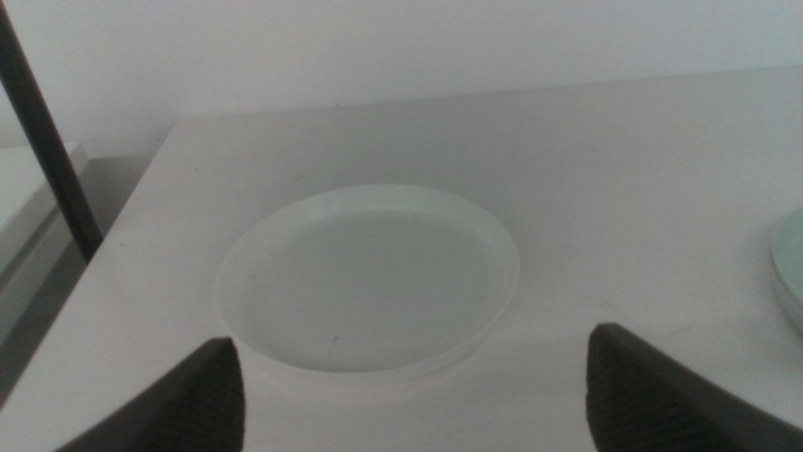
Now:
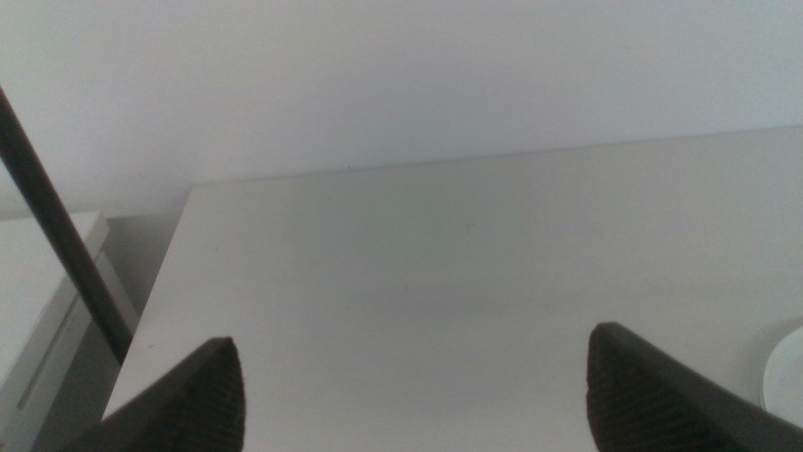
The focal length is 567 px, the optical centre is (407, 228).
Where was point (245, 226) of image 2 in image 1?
[227, 151]
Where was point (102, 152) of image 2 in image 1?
[83, 83]
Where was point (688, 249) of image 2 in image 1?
[685, 157]
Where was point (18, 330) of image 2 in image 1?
out of view
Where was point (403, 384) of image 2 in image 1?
[388, 267]
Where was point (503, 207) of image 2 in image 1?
[495, 131]
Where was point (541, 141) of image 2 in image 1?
[533, 77]
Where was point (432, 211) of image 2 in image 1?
[421, 135]
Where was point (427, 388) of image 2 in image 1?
[413, 269]
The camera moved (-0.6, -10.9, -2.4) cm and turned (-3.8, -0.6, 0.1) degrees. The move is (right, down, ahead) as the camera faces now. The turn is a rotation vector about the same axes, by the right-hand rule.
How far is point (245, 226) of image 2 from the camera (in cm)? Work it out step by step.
In image 1: (227, 151)
Lens distortion: small
With the camera's turn undone = (227, 151) rotated by (3.8, 0.6, -0.1) degrees = (231, 113)
Shift in y = 113 - 226 = -113 px
Pixels from centre = 113 - 228 = -115 px
Depth = (focal length * move down - pixels from centre * move ahead) / shift = (567 * (-10.9) - (-115) * (-2.4)) / (-113) = (-6180.3 - 276) / (-113) = -6456.3 / (-113) = 57.1 cm
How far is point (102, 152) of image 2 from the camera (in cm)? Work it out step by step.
In image 1: (83, 83)
Lens distortion: small
With the camera's turn undone = (83, 83) rotated by (3.8, 0.6, -0.1) degrees = (84, 44)
Shift in y = 44 - 152 = -108 px
Pixels from centre = 44 - 228 = -184 px
Depth = (focal length * move down - pixels from centre * move ahead) / shift = (567 * (-10.9) - (-184) * (-2.4)) / (-108) = (-6180.3 - 441.6) / (-108) = -6621.9 / (-108) = 61.3 cm
